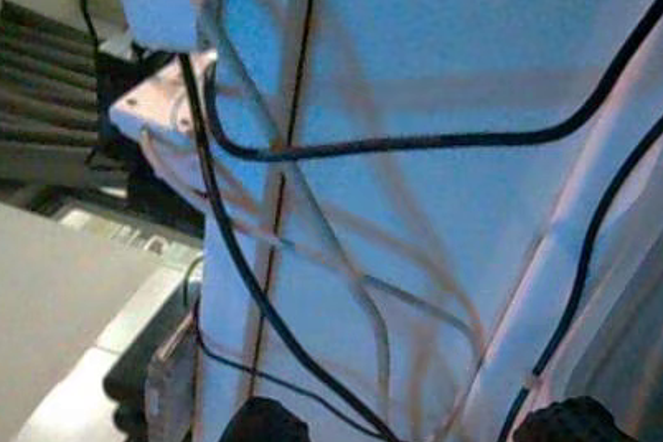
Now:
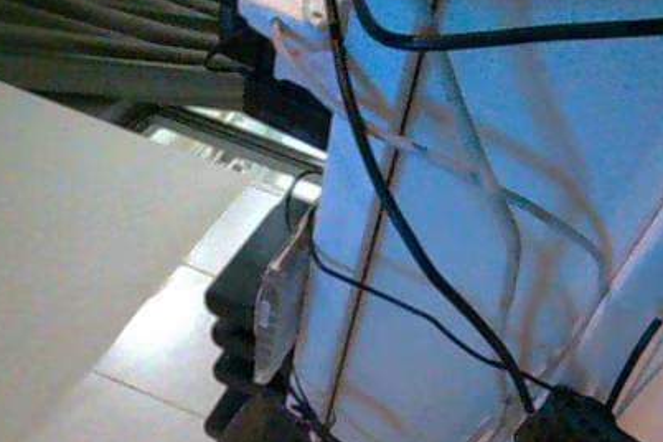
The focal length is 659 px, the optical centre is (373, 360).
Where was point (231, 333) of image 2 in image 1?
[135, 417]
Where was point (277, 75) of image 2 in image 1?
[155, 173]
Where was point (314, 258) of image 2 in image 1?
[200, 344]
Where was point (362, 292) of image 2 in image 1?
[252, 373]
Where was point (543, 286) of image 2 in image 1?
[423, 361]
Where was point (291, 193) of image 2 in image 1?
[188, 278]
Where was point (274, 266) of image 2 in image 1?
[160, 355]
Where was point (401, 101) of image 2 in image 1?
[270, 197]
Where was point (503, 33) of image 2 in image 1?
[337, 147]
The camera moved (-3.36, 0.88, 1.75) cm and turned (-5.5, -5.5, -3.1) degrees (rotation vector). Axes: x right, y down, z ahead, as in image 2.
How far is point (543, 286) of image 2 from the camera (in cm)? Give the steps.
Match in image 1: (423, 361)
Lens distortion: small
Without the rotation = (423, 361) rotated by (5.5, 5.5, 3.1) degrees = (489, 302)
Shift in x = 489 - 543 = -54 px
Pixels from centre = 489 - 373 = 116 px
Depth = (focal length * move right - pixels from centre * move ahead) / shift = (659 * (-3.36) - 116 * 1.75) / (-54) = (-2214.24 - 203) / (-54) = -2417.24 / (-54) = 44.8 cm
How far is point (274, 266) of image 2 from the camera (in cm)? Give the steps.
Match in image 1: (160, 355)
Lens distortion: small
Without the rotation = (160, 355) rotated by (5.5, 5.5, 3.1) degrees = (229, 283)
Shift in x = 229 - 274 = -45 px
Pixels from centre = 229 - 373 = -144 px
Depth = (focal length * move right - pixels from centre * move ahead) / shift = (659 * (-3.36) - (-144) * 1.75) / (-45) = (-2214.24 - (-252)) / (-45) = -1962.24 / (-45) = 43.6 cm
